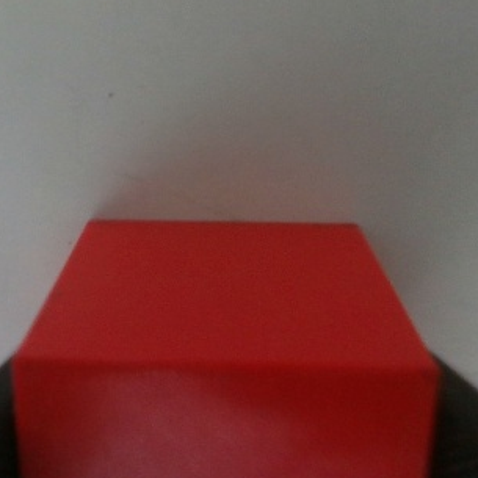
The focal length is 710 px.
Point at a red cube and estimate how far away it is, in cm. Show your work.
Pixel: (221, 339)
Edges: (16, 354), (428, 354)
Size in pixels = 428 - 16 = 412 px
Actual size ≈ 5.3 cm
Depth = focal length · actual size / size in pixels = 710 · 5.3 / 412 = 9.1 cm
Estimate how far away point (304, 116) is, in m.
0.128
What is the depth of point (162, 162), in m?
0.130
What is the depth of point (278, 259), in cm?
11.8
